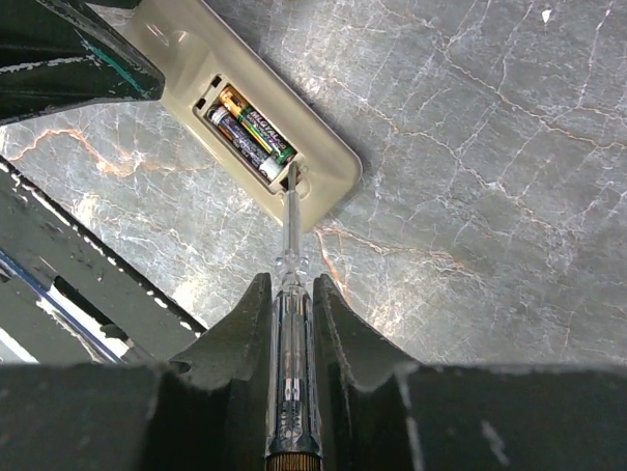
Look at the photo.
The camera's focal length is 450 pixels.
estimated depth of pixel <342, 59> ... 20 centimetres
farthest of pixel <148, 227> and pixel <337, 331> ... pixel <148, 227>
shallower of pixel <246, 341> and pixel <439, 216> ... pixel <246, 341>
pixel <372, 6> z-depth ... 19 centimetres
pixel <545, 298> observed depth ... 20 centimetres
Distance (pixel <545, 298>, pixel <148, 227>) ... 21 centimetres
